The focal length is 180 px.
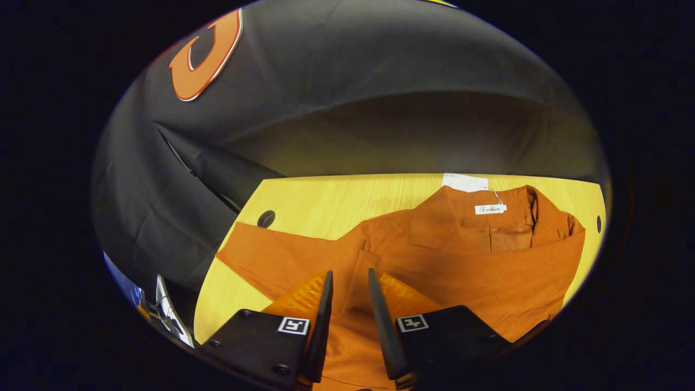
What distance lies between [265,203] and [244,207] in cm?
10.7

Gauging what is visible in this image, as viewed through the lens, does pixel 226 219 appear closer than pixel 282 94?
No

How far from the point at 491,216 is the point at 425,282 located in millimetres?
147

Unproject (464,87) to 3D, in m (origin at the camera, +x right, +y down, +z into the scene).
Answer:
(0.132, -0.146, 0.124)

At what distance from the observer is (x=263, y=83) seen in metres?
0.169

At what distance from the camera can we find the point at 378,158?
29.2cm

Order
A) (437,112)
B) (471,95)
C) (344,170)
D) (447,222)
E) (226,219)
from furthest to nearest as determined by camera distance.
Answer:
(226,219) > (344,170) > (447,222) > (437,112) > (471,95)

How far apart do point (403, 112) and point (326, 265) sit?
26.2cm

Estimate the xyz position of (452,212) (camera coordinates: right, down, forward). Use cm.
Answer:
(15.0, 2.1, 22.2)

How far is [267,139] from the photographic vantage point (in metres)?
0.290

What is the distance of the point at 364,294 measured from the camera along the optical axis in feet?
0.626

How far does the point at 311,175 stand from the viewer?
402mm

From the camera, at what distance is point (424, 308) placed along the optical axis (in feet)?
0.247

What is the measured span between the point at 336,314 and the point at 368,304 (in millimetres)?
45

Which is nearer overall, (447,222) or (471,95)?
(471,95)

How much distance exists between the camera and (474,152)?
0.691 feet

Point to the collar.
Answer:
(505, 217)

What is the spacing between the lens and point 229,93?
0.177m
